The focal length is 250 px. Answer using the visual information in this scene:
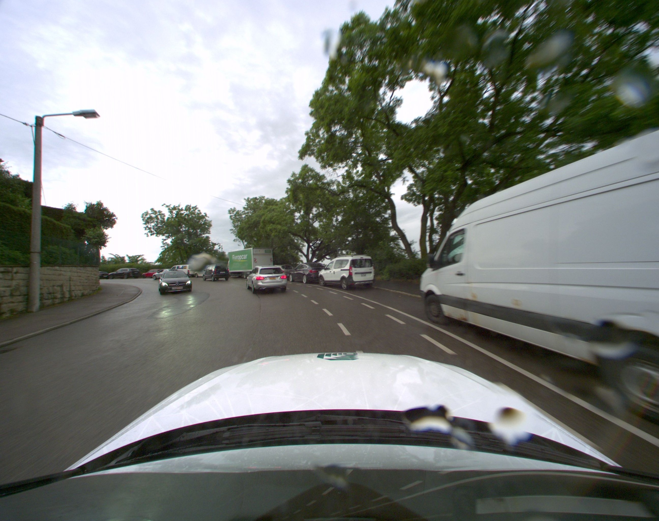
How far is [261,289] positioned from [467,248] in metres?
9.76

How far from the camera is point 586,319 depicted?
2647 millimetres

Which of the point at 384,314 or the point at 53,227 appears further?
the point at 53,227

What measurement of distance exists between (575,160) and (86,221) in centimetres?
2321

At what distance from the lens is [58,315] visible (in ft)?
30.9

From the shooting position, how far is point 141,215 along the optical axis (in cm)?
4207

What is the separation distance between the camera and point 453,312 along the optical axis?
5038 millimetres

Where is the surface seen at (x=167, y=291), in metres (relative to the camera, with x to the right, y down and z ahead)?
(-10.68, 2.07, 15.81)

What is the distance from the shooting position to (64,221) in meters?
15.9

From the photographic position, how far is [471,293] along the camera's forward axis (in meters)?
4.43

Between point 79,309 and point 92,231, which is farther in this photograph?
point 92,231

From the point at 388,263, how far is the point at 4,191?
20854mm

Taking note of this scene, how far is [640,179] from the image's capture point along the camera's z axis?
225 cm

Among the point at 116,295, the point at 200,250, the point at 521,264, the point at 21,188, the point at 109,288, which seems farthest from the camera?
the point at 200,250

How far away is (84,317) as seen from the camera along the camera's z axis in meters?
8.94

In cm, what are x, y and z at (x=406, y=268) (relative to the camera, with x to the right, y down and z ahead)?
(412, 53, 1406)

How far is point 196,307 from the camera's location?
9930mm

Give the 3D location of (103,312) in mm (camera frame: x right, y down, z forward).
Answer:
(-9489, 2164, 10122)

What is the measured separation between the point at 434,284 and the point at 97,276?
75.6 feet

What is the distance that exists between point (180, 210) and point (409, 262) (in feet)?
140

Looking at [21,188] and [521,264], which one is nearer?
[521,264]

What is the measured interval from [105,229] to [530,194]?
2311 centimetres

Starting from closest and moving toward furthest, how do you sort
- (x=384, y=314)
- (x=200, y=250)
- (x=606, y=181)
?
(x=606, y=181) < (x=384, y=314) < (x=200, y=250)
